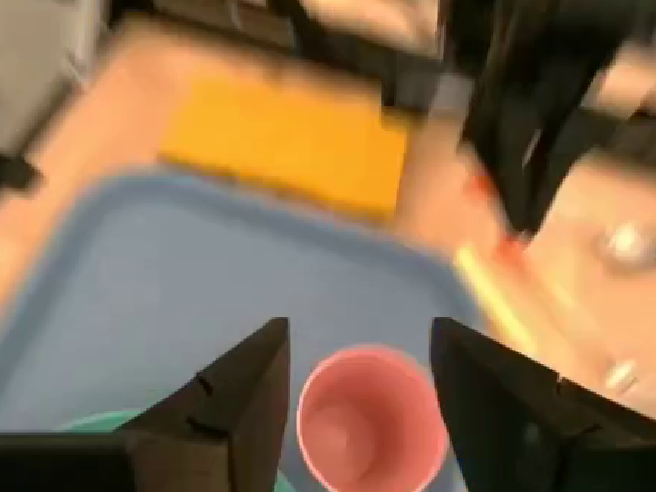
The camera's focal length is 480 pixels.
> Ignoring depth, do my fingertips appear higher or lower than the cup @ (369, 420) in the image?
The fingertips are higher in the image.
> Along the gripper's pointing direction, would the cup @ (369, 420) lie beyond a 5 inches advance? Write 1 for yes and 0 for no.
1
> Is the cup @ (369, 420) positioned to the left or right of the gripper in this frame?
Pretty sure it's right.
